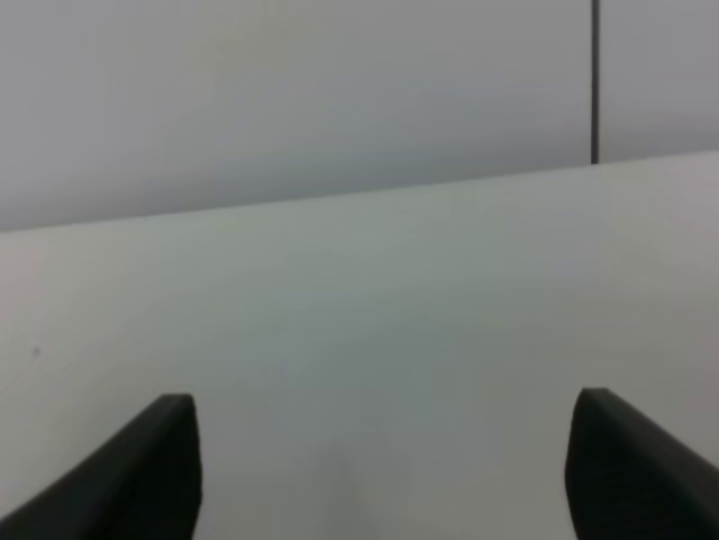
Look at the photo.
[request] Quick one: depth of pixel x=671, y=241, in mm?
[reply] 347 mm
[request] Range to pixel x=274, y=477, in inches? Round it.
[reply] 11 in
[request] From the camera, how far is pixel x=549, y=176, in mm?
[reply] 428 mm
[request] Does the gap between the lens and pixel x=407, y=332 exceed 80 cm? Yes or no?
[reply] No
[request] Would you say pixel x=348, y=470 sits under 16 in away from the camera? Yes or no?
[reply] Yes
